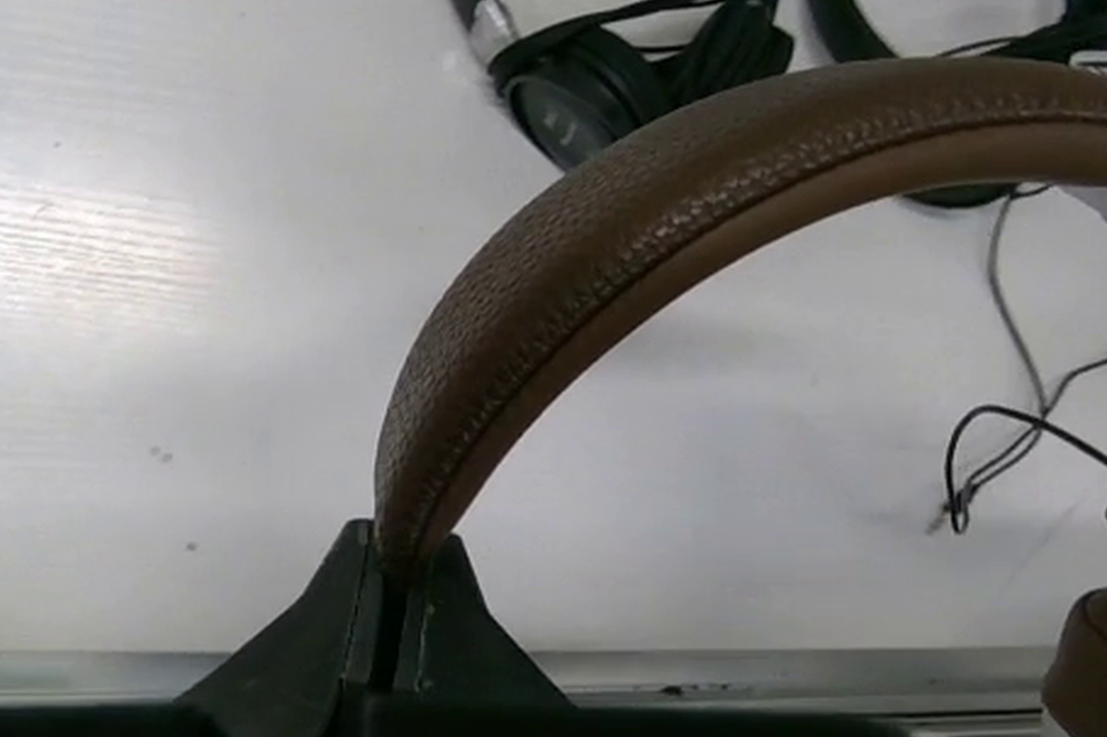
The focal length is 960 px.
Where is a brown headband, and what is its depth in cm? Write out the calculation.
Location: (762, 161)
Endpoints: (386, 421), (1075, 71)
Apparent span = sqrt((1075 - 386)^2 + (421 - 71)^2) = 773 px
True span: about 9.2 cm
Distance from the camera = focal length * true span / apparent span = 960 * 9.2 / 773 = 11.4 cm
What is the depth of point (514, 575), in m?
0.439
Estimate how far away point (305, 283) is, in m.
0.398
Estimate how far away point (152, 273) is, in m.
0.381
